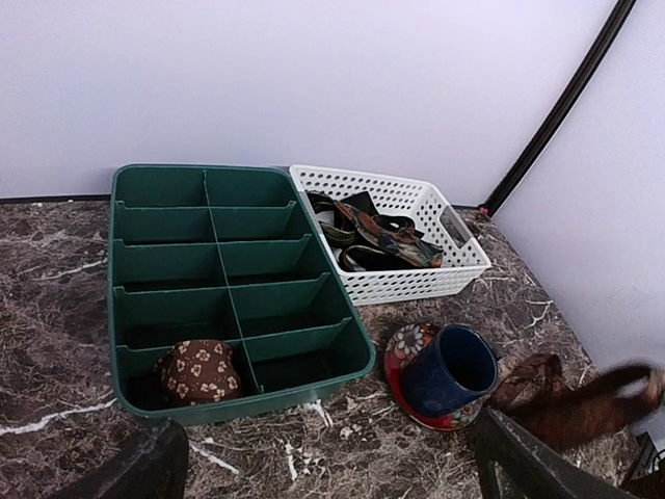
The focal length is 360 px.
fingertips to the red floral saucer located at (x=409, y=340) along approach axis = 31.0 cm
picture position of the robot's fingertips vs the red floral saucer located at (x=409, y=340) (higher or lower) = Lower
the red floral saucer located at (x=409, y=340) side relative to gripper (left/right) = Right
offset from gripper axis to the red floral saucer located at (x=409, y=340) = Right: 11.1 cm and down: 20.9 cm
